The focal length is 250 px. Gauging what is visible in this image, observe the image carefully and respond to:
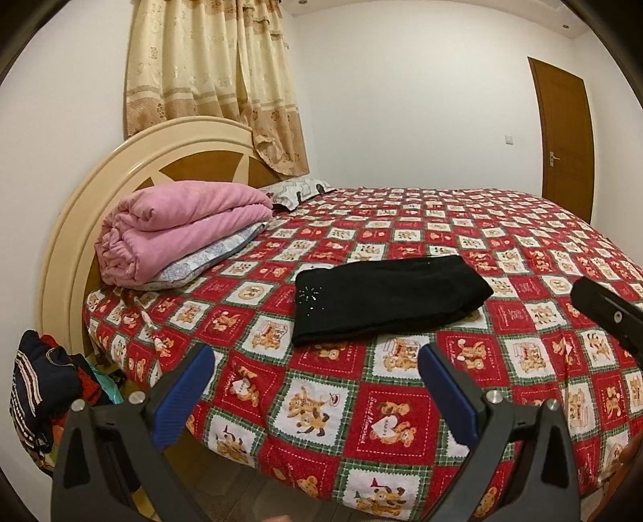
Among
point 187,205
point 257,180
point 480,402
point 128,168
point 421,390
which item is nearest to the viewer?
point 480,402

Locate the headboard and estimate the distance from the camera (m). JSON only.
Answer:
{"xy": [133, 153], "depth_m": 0.624}

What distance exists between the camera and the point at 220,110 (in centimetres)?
102.7

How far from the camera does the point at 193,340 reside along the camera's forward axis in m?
0.360

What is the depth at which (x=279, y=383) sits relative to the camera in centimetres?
27.8

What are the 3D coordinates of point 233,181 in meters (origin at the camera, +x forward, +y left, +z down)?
(1.164, 0.421, -0.483)

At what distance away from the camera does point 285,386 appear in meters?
0.274

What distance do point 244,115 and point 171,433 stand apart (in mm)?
1546

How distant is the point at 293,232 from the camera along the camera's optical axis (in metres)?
0.762

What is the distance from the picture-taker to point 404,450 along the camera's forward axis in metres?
0.184

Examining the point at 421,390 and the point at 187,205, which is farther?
the point at 187,205

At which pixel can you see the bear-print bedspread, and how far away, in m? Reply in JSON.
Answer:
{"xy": [362, 406], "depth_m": 0.236}

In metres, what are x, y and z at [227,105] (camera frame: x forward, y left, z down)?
(1.058, 0.480, -0.934)

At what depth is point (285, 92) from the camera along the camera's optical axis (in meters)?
1.441

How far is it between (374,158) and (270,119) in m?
1.059

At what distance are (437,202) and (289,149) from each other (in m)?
1.073

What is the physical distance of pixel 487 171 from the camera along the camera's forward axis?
172.2cm

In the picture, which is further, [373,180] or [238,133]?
[373,180]

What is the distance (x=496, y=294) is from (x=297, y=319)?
1.157ft
